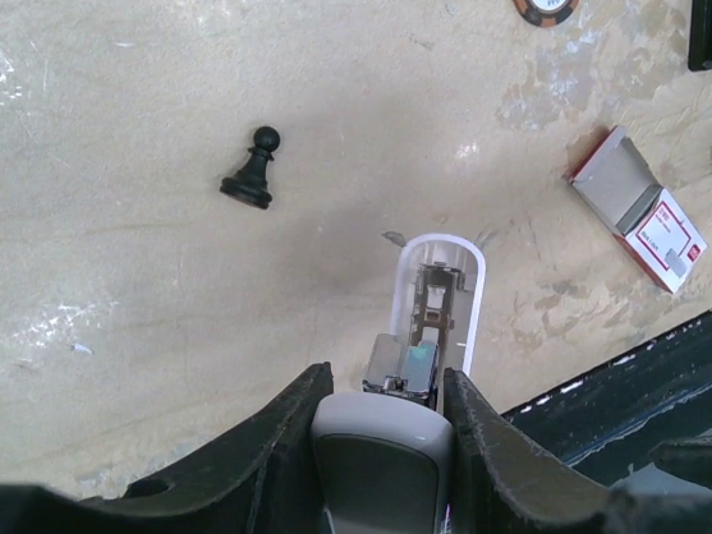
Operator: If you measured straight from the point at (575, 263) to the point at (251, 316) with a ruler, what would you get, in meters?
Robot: 0.191 m.
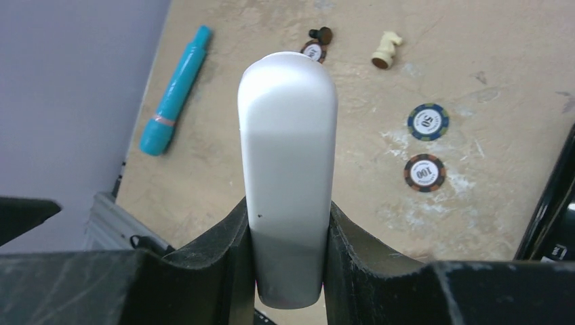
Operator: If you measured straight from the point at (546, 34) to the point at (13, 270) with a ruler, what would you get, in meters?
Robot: 0.372 m.
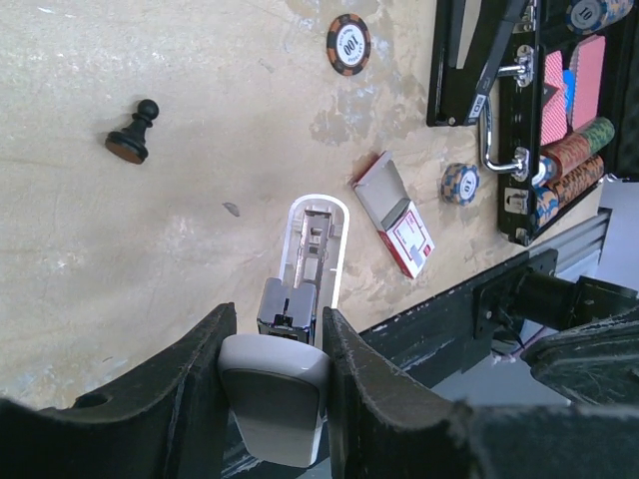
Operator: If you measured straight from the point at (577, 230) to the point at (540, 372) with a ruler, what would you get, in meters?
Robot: 0.600 m.
